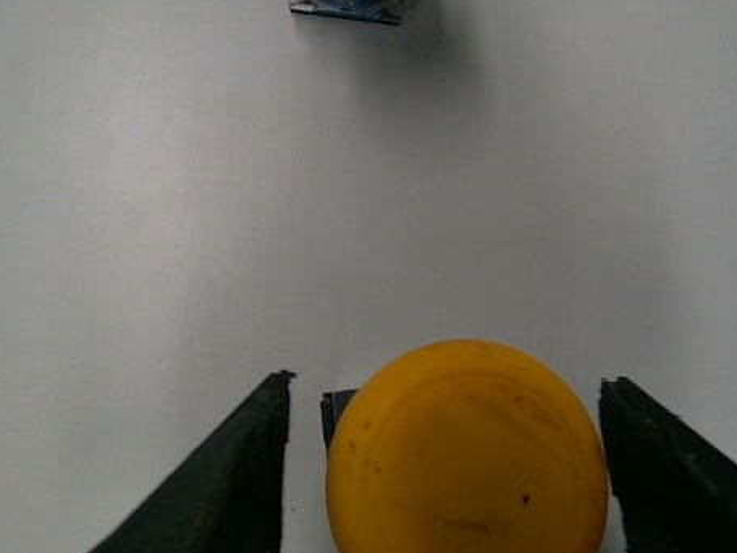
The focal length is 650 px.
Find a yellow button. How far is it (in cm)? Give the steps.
Position in the image: (466, 485)
Edges: (327, 484), (608, 484)
Size in the image = 608 - 327 = 281 px
Actual size ≈ 3.8 cm
Distance from the camera = focal length * actual size / size in the image = 650 * 3.8 / 281 = 8.8 cm
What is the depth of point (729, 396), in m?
0.17
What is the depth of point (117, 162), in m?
0.17
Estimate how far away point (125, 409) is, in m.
0.15
